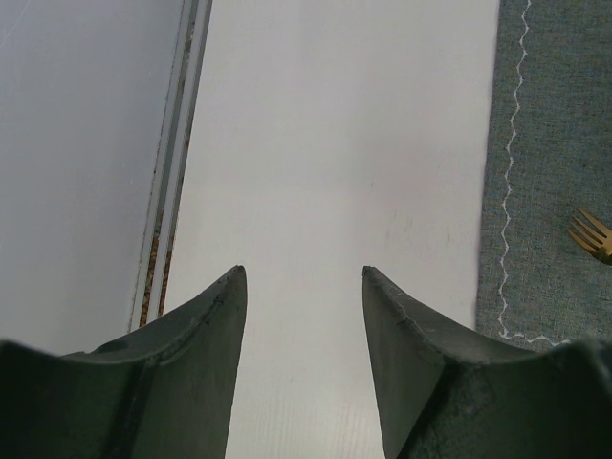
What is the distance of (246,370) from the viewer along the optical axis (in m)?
0.34

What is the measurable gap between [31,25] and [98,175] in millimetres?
129

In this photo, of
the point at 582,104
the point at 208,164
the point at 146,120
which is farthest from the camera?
the point at 146,120

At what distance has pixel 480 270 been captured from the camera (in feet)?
0.98

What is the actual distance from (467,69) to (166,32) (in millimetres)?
329

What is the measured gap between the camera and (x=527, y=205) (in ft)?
0.97

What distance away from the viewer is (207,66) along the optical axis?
38.1cm

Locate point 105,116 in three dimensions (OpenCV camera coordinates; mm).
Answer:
(-198, -111, 359)

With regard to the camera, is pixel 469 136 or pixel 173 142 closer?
pixel 469 136

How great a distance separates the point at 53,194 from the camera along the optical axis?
0.32 metres

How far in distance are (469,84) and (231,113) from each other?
0.22 m

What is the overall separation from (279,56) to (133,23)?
0.16 metres

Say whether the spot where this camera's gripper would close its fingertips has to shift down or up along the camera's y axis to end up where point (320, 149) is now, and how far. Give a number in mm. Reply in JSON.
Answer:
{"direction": "up", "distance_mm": 92}

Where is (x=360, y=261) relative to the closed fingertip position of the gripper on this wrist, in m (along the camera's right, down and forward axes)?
(0.048, 0.009, 0.174)

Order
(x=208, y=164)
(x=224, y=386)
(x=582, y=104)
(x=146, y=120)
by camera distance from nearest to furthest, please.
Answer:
(x=224, y=386) → (x=582, y=104) → (x=208, y=164) → (x=146, y=120)

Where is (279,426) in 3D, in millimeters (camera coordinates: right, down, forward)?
(-26, 173, 326)

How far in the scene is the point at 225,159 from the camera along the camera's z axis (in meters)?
0.36

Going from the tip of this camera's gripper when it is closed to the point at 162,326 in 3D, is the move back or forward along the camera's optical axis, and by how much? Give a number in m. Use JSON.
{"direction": "back", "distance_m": 0.062}

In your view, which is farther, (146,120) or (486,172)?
(146,120)

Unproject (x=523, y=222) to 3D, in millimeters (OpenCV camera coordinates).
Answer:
(171, -6, 295)

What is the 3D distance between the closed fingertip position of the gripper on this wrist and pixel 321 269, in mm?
183

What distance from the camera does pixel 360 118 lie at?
336mm

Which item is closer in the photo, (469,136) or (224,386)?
(224,386)

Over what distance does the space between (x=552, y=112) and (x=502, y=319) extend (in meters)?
0.17

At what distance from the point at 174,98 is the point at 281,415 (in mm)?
356

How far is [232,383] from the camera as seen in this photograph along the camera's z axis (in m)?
0.12

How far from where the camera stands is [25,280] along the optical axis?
0.989 ft
